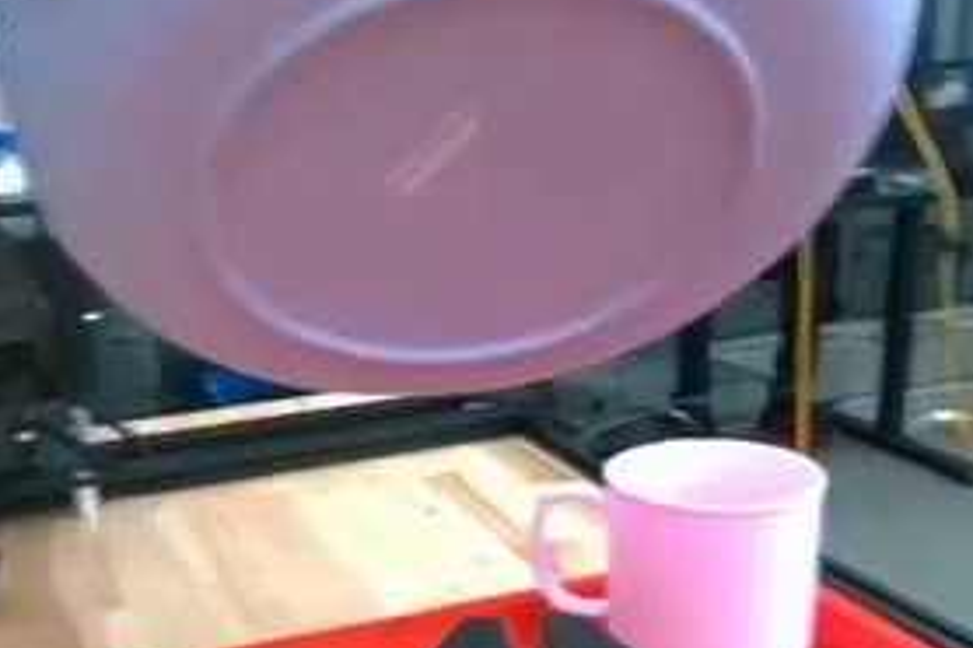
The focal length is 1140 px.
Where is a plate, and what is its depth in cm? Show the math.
Position in the image: (456, 92)
Edge pixels: (5, 113), (887, 113)
Span in pixels = 887 - 5 = 882 px
Real span ≈ 22.7 cm
Depth = focal length × real span / span in pixels = 1140 × 22.7 / 882 = 29.3 cm
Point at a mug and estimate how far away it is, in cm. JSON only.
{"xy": [708, 562], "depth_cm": 45.1}
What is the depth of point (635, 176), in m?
0.307
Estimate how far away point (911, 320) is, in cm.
366.2
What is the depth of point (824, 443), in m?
3.859
